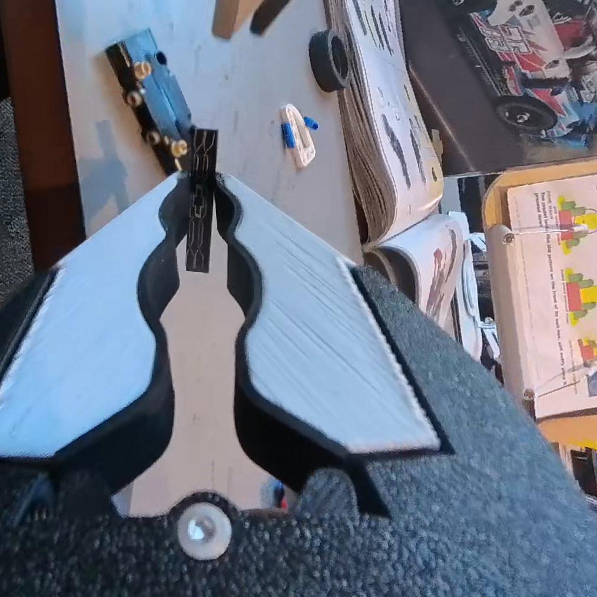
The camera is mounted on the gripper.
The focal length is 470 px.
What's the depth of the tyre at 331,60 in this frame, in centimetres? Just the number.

31.1

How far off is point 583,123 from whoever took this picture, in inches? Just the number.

19.8

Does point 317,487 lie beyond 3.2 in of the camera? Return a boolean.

false

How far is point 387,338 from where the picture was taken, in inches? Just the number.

3.4

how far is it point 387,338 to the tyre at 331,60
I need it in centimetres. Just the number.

28.1

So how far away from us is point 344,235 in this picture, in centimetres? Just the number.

35.5

